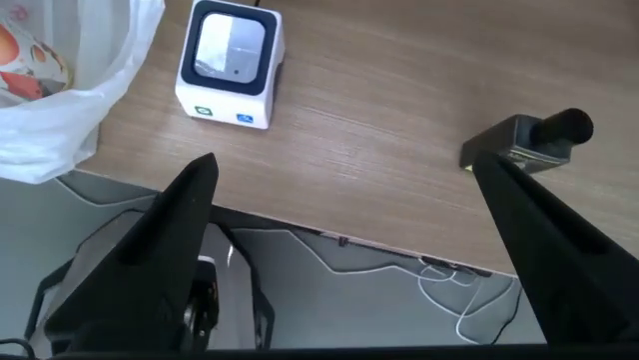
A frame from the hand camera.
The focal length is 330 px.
camera to the spot at (x=342, y=282) longer than camera to the spot at (x=516, y=234)? (Y/N) Answer: Y
what is distance between the spot at (x=303, y=174) and the spot at (x=167, y=21)
[centimeters] Answer: 25.1
How far is the spot at (x=45, y=40) located from the spot at (x=254, y=134) in centimeters? Answer: 25.9
Distance of the spot at (x=303, y=174) from the lens in centimeters? Answer: 37.7
For this image, determine the depth of the spot at (x=45, y=40). [centimeters] Answer: 36.9
Which is nearer to the camera, would you say: the spot at (x=254, y=134) or the spot at (x=302, y=262)? Answer: spot at (x=254, y=134)
